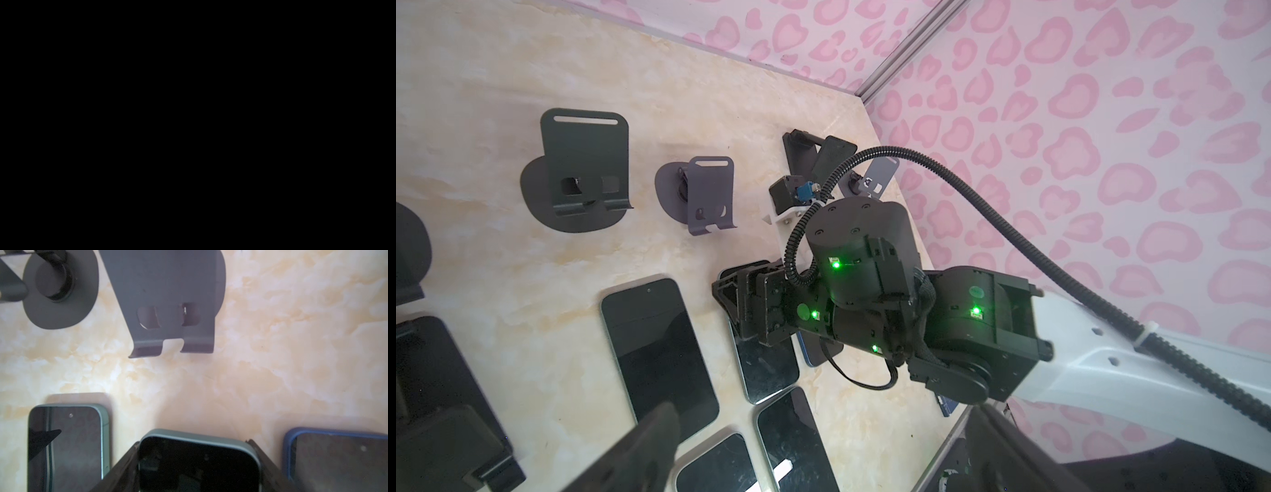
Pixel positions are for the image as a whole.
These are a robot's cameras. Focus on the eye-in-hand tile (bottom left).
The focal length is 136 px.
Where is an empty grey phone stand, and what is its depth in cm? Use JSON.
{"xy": [168, 302], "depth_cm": 8.2}
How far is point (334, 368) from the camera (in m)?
0.098
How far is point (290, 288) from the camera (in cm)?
10.4
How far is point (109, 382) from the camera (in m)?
0.118
